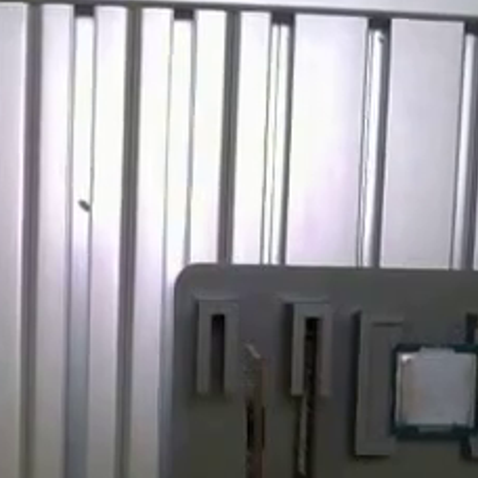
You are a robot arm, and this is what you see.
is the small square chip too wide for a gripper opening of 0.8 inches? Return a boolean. True
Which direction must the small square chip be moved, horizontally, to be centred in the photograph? left
